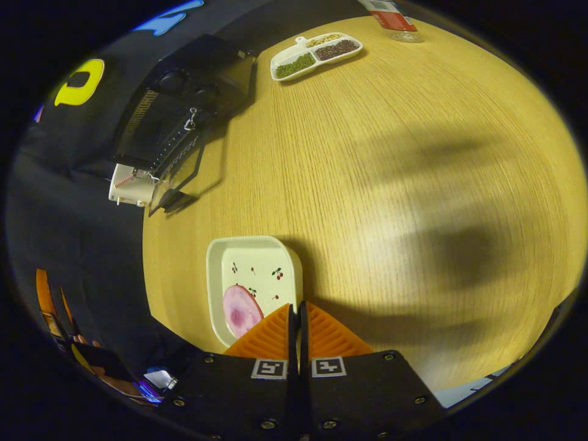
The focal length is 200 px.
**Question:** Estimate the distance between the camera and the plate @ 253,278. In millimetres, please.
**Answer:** ~188 mm

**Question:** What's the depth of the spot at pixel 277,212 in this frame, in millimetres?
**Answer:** ~196 mm

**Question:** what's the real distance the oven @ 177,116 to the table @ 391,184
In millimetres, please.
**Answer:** ~389 mm

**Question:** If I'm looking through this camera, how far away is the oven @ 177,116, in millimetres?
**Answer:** ~280 mm

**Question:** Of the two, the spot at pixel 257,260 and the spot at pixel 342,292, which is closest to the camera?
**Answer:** The spot at pixel 342,292

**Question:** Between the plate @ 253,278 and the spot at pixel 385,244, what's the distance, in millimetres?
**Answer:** ~131 mm

